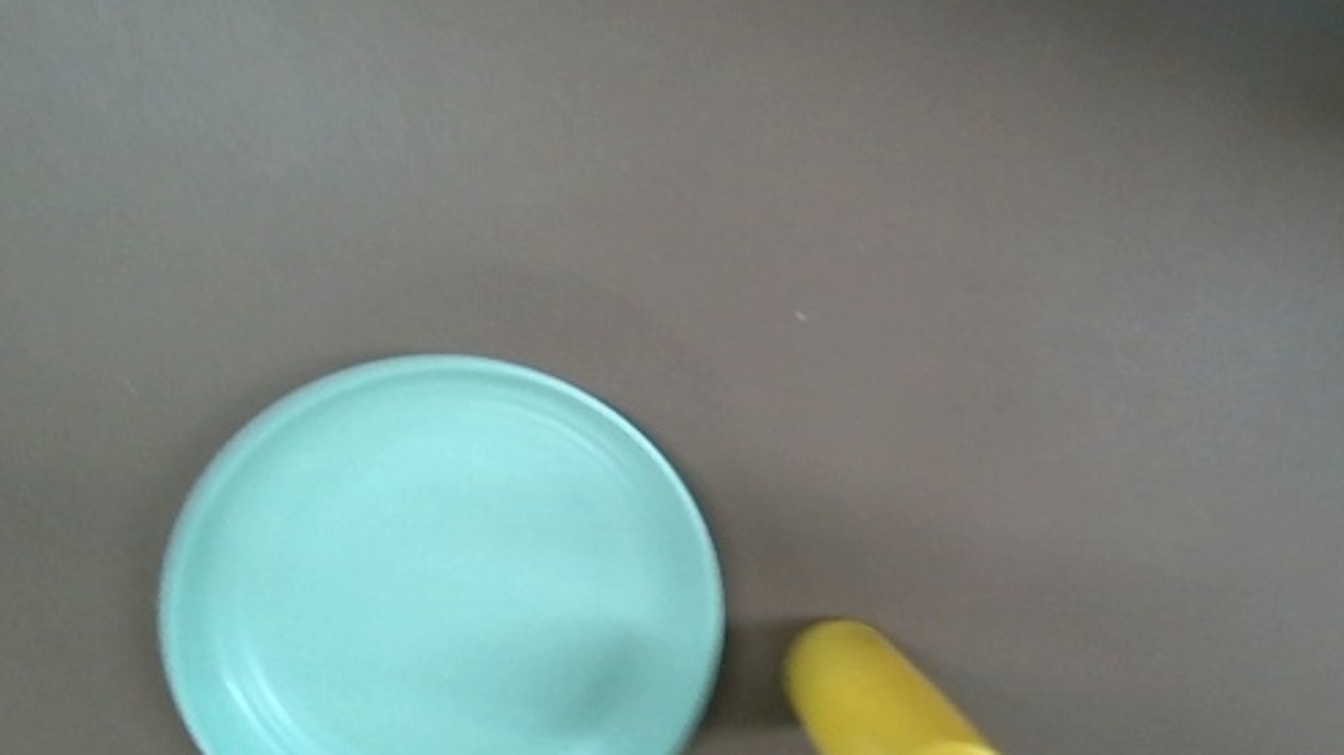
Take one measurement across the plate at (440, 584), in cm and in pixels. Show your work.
Actual size ≈ 20.2 cm
Opposite edges: (180, 520), (705, 704)
Size in pixels = √((705 − 180)² + (704 − 520)²) = 556 px
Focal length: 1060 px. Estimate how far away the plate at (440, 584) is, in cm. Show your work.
Distance from the camera = focal length × actual size / size in pixels = 1060 × 20.2 / 556 = 38.5 cm
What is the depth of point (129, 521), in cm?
38.9
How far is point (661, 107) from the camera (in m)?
0.406
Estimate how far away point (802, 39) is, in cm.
41.2
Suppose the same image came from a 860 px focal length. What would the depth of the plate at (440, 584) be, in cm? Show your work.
Distance from the camera = focal length × actual size / size in pixels = 860 × 20.2 / 556 = 31.2 cm
